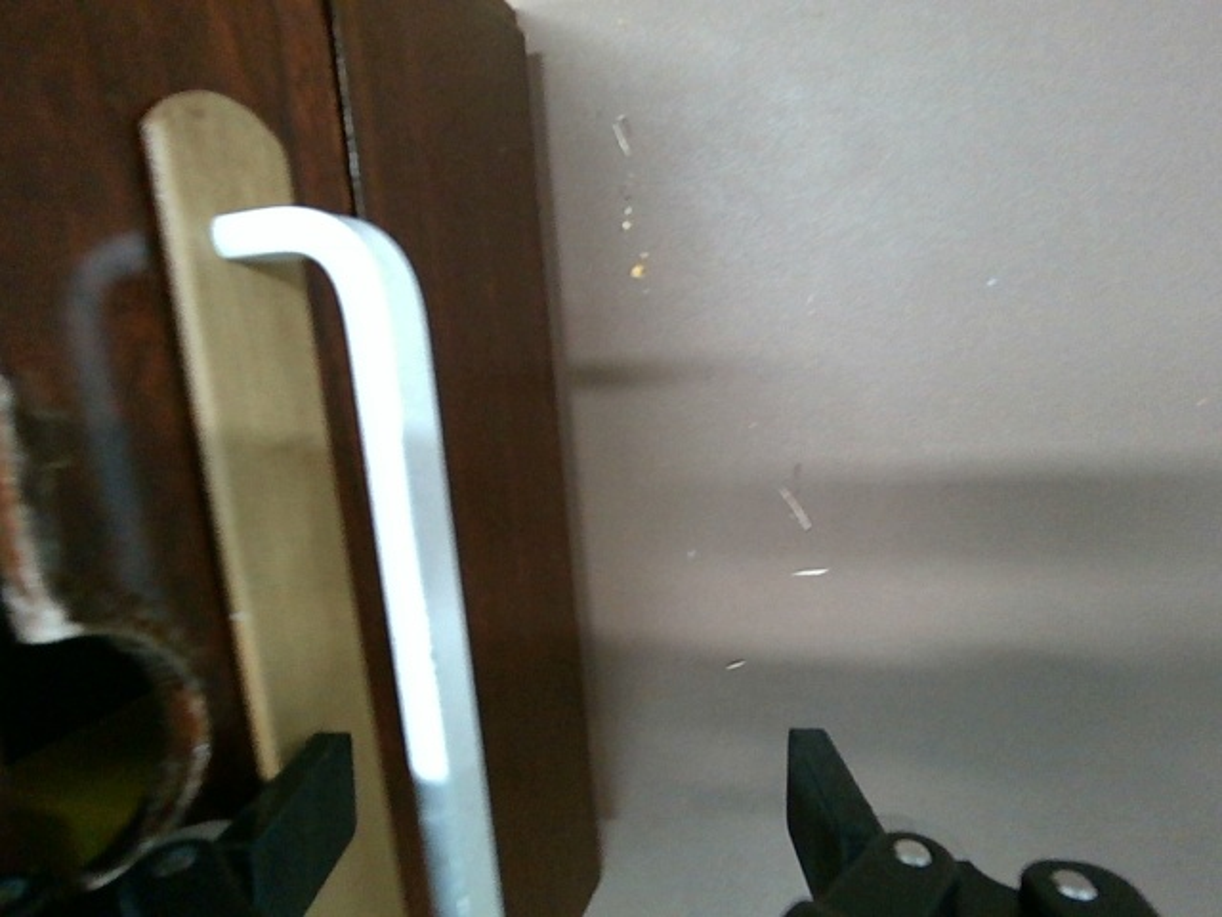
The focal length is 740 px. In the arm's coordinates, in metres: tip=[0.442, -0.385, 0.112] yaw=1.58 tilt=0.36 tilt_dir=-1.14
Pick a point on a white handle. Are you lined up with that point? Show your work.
White handle: at (400, 537)
Where the gripper would land: (694, 561)
Offset right in the picture ≈ -0.014 m
Offset up in the picture ≈ 0.058 m
Picture right, in the arm's axes = (cos(yaw), sin(yaw)) = (cos(1.58), sin(1.58)) = (-0.009, 1.000)
Picture up, in the arm's axes = (-sin(yaw), cos(yaw)) = (-1.000, -0.009)
Move = offset right * picture right + offset up * picture up = -0.014 * (-0.009, 1.000) + 0.058 * (-1.000, -0.009) = (-0.058, -0.015) m
New position = tip + move = (0.442, -0.385) + (-0.058, -0.015) = (0.384, -0.400) m
Length of the move = sqrt((-0.058)^2 + (-0.015)^2) = 0.060 m
Lined up (within 0.02 m)? 0.060 >= 0.02, so no
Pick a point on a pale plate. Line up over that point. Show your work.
Pale plate: at (239, 440)
Where the gripper would land: (694, 561)
Offset right in the picture ≈ -0.040 m
Offset up in the picture ≈ 0.075 m
Picture right, in the arm's axes = (cos(yaw), sin(yaw)) = (cos(1.58), sin(1.58)) = (-0.009, 1.000)
Picture up, in the arm's axes = (-sin(yaw), cos(yaw)) = (-1.000, -0.009)
Move = offset right * picture right + offset up * picture up = -0.040 * (-0.009, 1.000) + 0.075 * (-1.000, -0.009) = (-0.075, -0.041) m
New position = tip + move = (0.442, -0.385) + (-0.075, -0.041) = (0.367, -0.426) m
Length of the move = sqrt((-0.075)^2 + (-0.041)^2) = 0.085 m
Lined up before the move (within 0.02 m)? 0.085 >= 0.02, so no
